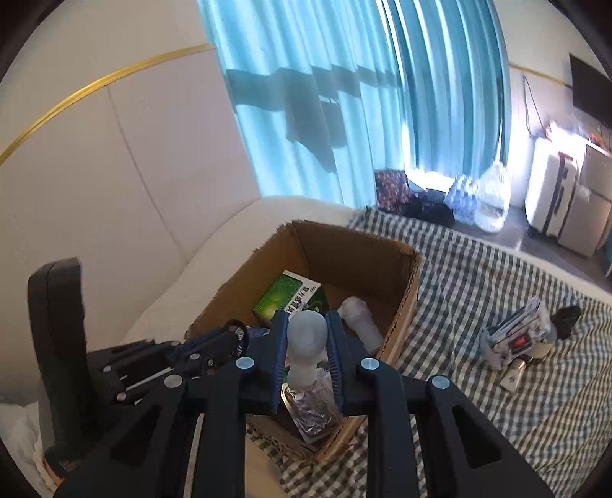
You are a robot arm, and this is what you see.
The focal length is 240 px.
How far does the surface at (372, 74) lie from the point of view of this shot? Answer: About 118.6cm
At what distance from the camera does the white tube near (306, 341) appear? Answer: About 11.3cm
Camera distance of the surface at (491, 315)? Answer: About 30.2cm
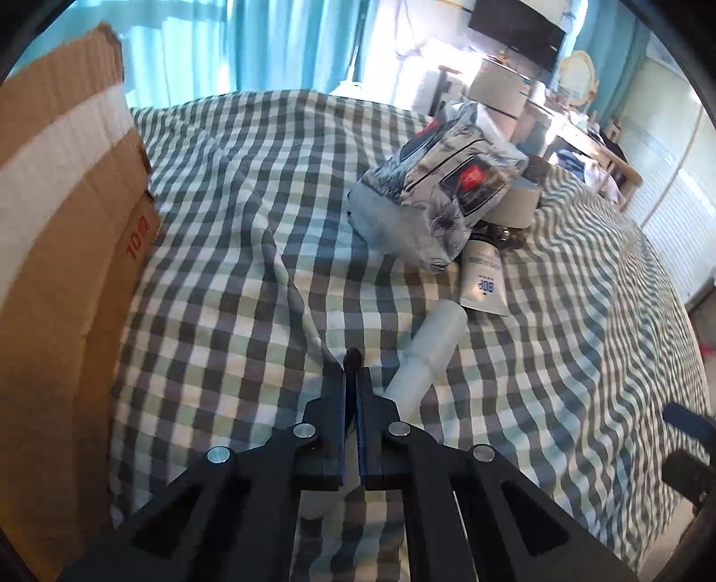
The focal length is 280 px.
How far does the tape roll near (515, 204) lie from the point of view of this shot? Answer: About 14.7cm
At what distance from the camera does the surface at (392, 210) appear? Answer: About 12.3cm
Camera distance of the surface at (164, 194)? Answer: About 16.9cm
